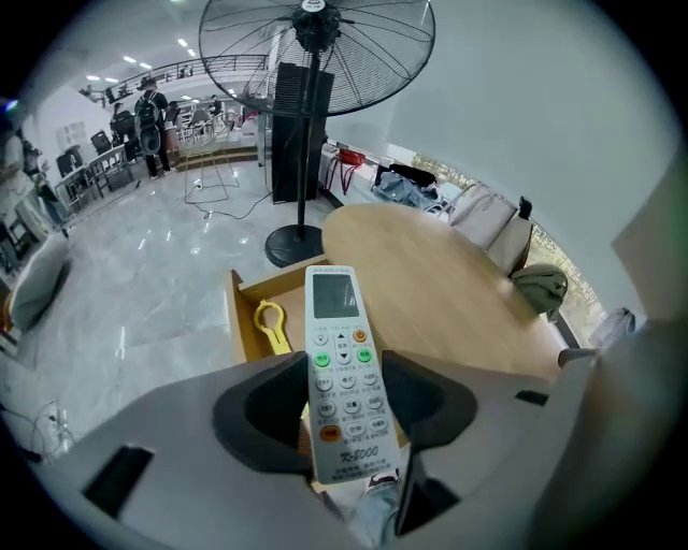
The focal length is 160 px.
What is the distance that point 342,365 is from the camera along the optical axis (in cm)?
9.2

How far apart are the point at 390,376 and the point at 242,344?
0.21 metres

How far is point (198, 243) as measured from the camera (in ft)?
2.67

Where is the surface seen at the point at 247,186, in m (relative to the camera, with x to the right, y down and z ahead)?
(-1.026, -0.933, 1.445)

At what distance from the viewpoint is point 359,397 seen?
8.0 cm

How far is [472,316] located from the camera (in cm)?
24.7

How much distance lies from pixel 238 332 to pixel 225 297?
0.58m

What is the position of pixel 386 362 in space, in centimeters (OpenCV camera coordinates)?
(2.5, 5.3, 8.8)

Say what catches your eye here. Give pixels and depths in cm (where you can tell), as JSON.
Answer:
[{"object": "floor fan", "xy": [317, 53]}, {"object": "white remote control", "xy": [342, 376], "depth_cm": 8.8}, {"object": "open drawer", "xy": [238, 310], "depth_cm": 23.3}]

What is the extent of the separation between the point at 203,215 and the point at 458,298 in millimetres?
1614

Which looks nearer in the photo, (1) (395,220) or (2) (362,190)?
(1) (395,220)

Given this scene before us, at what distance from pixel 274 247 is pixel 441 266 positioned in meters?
0.81

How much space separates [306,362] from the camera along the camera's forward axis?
91 millimetres

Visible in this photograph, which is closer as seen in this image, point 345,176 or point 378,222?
point 378,222

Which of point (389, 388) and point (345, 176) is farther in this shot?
point (345, 176)

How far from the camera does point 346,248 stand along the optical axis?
0.985 feet

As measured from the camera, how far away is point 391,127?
807 millimetres

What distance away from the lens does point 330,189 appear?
52.36 inches
